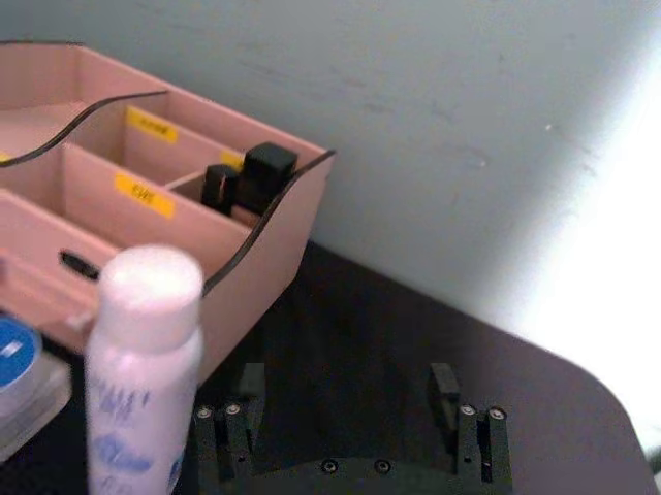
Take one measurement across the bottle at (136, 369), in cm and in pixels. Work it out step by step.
Actual size ≈ 4.2 cm
Edges: (85, 369), (198, 369)
Apparent size = 198 - 85 = 113 px
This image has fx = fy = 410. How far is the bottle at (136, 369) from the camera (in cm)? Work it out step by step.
Depth = focal length · actual size / apparent size = 410 · 4.2 / 113 = 15.2 cm
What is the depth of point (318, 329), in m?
0.361
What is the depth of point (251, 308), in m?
0.314
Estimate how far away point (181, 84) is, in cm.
46.9
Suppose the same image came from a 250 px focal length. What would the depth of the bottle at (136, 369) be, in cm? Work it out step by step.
Depth = focal length · actual size / apparent size = 250 · 4.2 / 113 = 9.3 cm
